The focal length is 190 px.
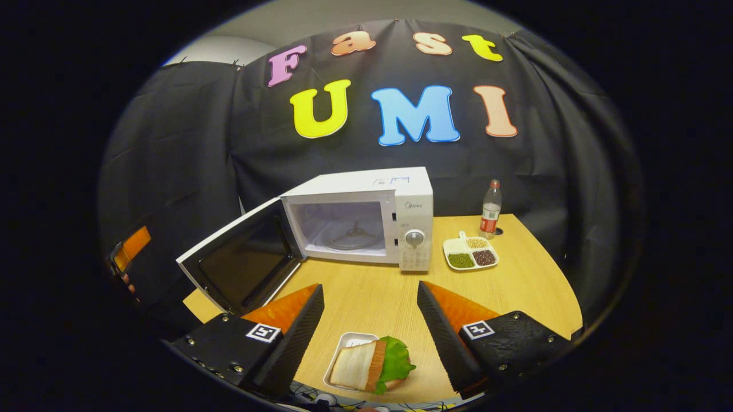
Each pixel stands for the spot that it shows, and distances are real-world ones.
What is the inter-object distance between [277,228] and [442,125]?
721 mm

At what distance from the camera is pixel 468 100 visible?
1.801 ft

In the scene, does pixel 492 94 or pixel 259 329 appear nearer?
pixel 259 329

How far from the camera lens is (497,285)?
0.324 meters

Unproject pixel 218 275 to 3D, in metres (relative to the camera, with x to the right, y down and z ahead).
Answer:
(-0.291, 0.145, 0.244)

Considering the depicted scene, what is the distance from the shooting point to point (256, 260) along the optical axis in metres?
0.363

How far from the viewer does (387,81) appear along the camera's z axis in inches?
23.12

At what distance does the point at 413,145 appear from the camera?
2.223 ft

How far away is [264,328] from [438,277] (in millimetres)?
439

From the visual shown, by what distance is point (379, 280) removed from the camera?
17.19 inches

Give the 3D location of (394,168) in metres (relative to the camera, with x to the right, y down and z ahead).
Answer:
(0.101, -0.182, 0.691)

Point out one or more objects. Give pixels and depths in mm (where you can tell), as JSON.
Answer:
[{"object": "bottle", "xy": [491, 208], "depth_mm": 485}, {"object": "sandwich", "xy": [372, 366]}, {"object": "microwave", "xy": [366, 220]}]

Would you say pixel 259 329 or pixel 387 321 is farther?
pixel 387 321

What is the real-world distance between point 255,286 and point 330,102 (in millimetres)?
818

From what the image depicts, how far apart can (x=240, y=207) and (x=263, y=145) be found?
0.469 meters

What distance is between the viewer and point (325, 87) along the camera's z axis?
2.093 ft

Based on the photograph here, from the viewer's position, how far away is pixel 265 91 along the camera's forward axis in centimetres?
68.1

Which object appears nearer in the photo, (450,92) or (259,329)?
(259,329)
